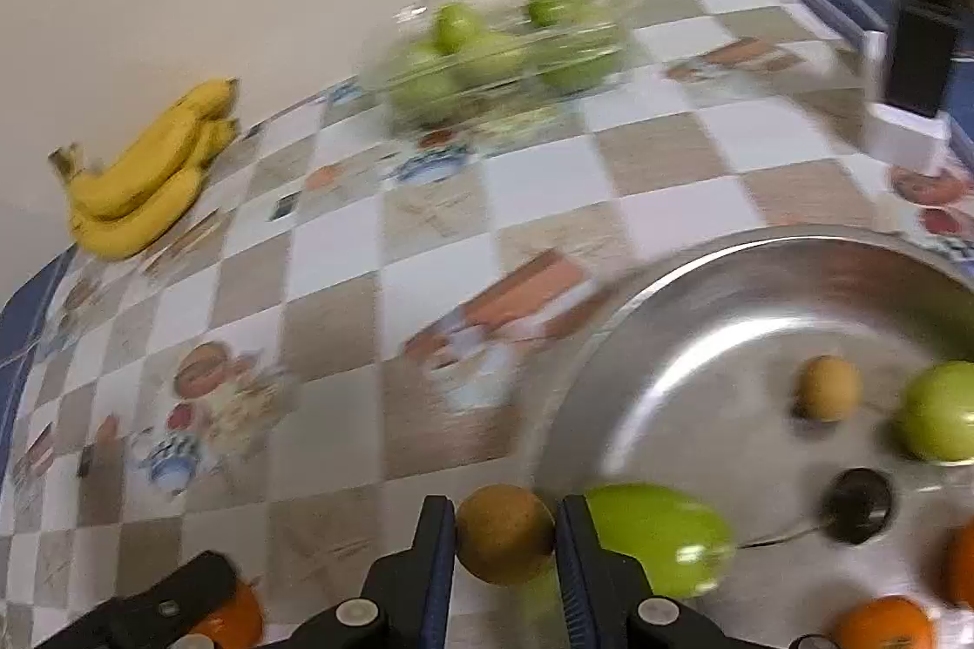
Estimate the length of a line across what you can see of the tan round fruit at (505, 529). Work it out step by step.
Physical size ~ 2.6 cm
Endpoints: (505, 484), (505, 584)
Apparent size = 584 - 484 = 100 px
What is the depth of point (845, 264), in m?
0.183
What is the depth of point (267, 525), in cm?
23.8
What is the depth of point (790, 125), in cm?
25.4
